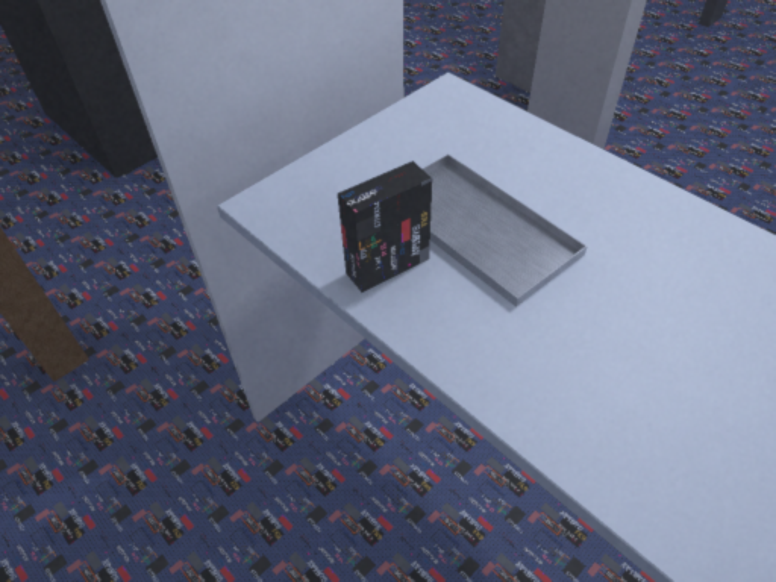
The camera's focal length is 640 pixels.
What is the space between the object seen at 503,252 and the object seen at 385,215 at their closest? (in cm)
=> 2.4
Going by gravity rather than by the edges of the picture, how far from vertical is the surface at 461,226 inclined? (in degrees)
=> 90
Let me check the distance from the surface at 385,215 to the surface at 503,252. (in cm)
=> 23.6
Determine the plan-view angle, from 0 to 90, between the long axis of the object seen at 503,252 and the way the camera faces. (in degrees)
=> 39
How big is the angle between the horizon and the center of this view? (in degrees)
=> 49
